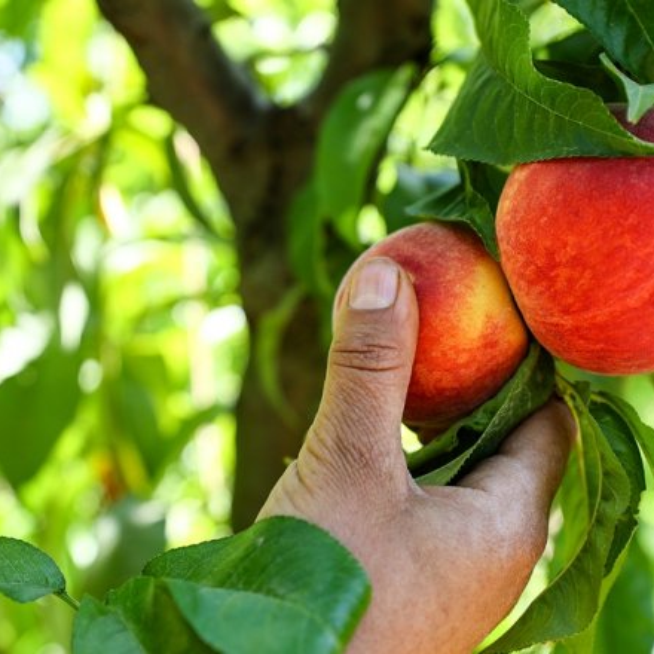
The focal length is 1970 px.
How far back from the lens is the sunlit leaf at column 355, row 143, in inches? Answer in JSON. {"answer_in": 28.0}
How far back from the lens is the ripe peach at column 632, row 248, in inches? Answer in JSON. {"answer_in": 20.4}
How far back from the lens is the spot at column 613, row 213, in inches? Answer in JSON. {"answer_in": 20.3}
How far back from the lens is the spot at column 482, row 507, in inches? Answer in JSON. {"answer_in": 20.7}
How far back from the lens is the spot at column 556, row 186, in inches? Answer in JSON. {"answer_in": 20.5}
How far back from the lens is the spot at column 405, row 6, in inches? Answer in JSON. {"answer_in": 30.9}
